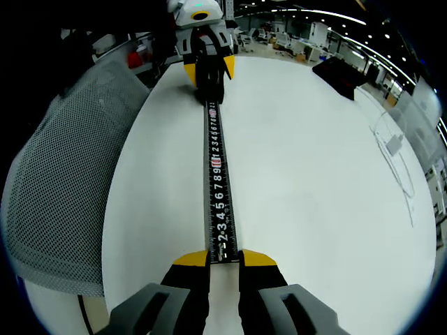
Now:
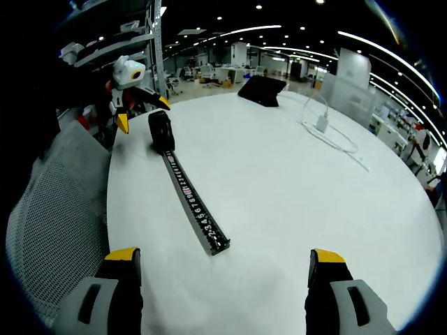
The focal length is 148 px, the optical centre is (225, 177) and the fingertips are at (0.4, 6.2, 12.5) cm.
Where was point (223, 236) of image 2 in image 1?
[235, 249]
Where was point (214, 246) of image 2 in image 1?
[216, 255]
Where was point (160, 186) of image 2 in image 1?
[187, 145]
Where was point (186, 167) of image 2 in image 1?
[227, 129]
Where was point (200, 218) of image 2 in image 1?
[218, 208]
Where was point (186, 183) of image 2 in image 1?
[219, 151]
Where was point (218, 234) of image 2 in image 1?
[230, 243]
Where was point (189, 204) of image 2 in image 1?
[211, 182]
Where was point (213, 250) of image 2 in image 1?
[213, 259]
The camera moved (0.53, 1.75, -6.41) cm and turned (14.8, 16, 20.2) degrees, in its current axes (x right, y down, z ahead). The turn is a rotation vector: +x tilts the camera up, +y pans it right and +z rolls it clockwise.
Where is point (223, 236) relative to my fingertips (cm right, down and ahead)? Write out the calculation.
In image 1: (235, 249)
Lens distortion: small
Corrected for the turn = (235, 249) rotated by (-14.8, -16, -20.2) degrees = (228, 301)
Disparity in y = 301 − 236 = 65 px
Pixels from centre = 301 − 177 = 124 px
Depth = (focal length × move down − pixels from centre × move ahead) ÷ disparity = (148 × 1.75 − 124 × (-6.41)) ÷ 65 = (259 − (-794.84)) ÷ 65 = 1053.84 ÷ 65 = 16.2 cm
Right of the camera ≈ -0.2 cm
Down from the camera ≈ 7.0 cm
From the fingertips = (right, down, depth) − fingertips = (-0.2, 7.0, 16.2) − (0.4, 6.2, 12.5) = (-0.6, 0.8, 3.7) cm
Between the fingers? no
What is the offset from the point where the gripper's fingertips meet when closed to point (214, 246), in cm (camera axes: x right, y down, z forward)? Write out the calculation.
In image 1: (216, 255)
Lens distortion: small
Corrected for the turn = (216, 255) rotated by (-14.8, -16, -20.2) degrees = (210, 322)
Disparity in y = 322 − 246 = 76 px
Pixels from centre = 322 − 177 = 145 px
Depth = (focal length × move down − pixels from centre × move ahead) ÷ disparity = (148 × 1.75 − 145 × (-6.41)) ÷ 76 = (259 − (-929.45)) ÷ 76 = 1188.45 ÷ 76 = 15.6 cm
Right of the camera ≈ -1.3 cm
Down from the camera ≈ 7.9 cm
From the fingertips = (right, down, depth) − fingertips = (-1.3, 7.9, 15.6) − (0.4, 6.2, 12.5) = (-1.7, 1.7, 3.1) cm
Between the fingers? no
